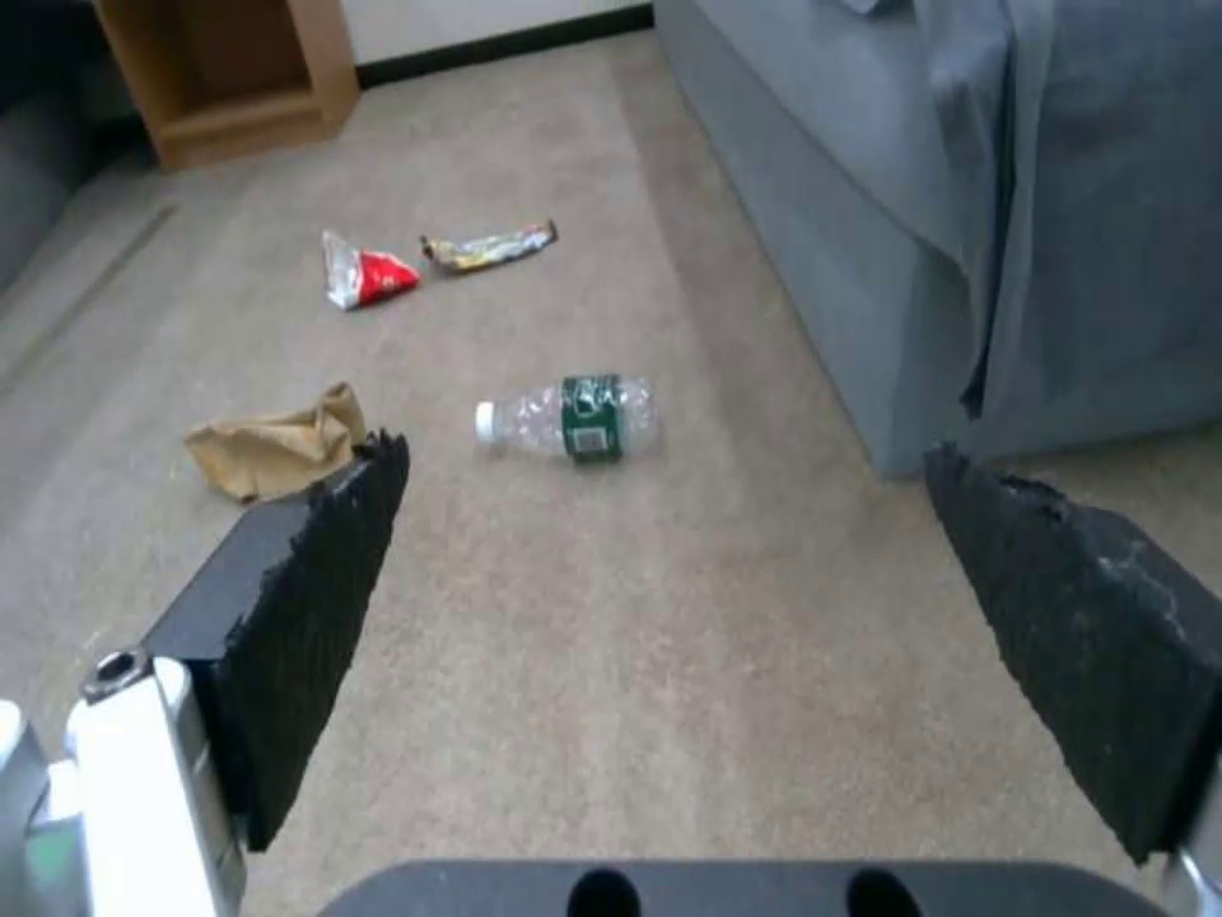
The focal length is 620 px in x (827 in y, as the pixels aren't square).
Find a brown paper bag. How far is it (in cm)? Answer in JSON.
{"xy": [261, 456], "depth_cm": 63.7}
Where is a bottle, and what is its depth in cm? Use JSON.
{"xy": [587, 418], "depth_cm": 58.1}
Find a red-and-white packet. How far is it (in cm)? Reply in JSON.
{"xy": [363, 278], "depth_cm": 86.6}
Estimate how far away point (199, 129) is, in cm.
140.6
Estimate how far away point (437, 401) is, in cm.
71.4
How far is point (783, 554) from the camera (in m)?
0.513
